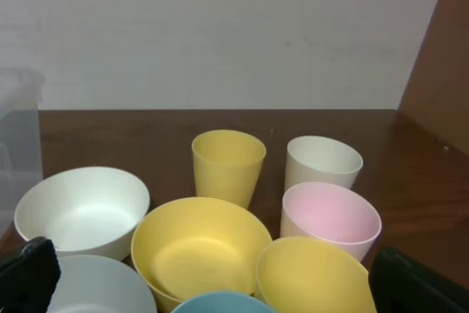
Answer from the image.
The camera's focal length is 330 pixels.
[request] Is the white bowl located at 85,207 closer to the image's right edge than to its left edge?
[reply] No.
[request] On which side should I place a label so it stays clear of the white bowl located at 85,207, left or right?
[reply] Right.
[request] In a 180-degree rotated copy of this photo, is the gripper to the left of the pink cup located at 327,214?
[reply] No.
